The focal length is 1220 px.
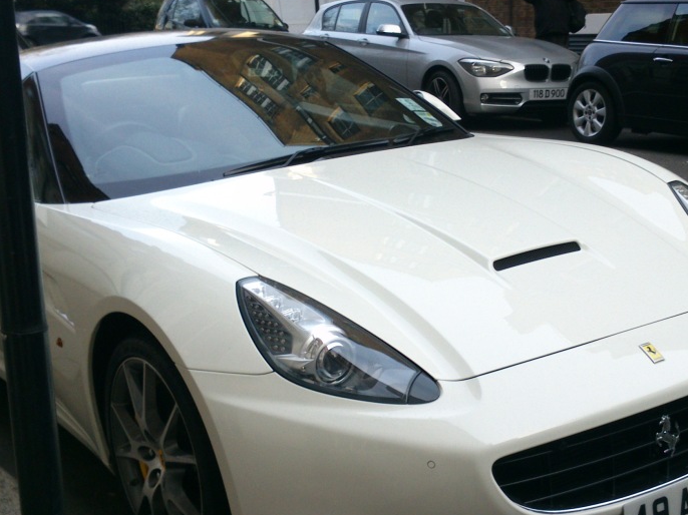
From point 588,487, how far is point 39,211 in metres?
2.08

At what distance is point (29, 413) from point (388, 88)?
2906 millimetres

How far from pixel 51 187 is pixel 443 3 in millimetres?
11711

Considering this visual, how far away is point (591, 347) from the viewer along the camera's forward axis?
10.2 ft

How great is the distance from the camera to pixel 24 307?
7.60ft

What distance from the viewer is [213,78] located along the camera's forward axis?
15.1ft

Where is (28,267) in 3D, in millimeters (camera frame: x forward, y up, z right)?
(2318, -18, -586)

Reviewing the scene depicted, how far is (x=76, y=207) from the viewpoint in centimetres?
400

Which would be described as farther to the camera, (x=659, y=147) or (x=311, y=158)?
(x=659, y=147)

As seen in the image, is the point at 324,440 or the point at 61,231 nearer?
the point at 324,440

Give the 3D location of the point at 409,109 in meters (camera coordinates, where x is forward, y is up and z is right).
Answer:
(4.85, 0.59, 0.26)

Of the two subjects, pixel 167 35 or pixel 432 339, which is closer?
pixel 432 339

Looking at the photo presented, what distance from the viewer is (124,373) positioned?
11.6ft

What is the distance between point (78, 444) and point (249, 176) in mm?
1320

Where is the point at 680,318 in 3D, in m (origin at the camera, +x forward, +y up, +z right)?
(3.30, -0.17, 0.92)

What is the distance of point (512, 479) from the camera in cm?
289

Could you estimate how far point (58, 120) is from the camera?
4.32 metres

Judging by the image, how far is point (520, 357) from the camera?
119 inches

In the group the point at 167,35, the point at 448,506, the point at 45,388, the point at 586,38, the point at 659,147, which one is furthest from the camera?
the point at 586,38

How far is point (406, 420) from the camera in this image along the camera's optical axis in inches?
114

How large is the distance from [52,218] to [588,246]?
172 centimetres

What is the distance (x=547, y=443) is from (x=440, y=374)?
0.99 ft

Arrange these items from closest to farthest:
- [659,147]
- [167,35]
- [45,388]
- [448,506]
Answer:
[45,388]
[448,506]
[167,35]
[659,147]
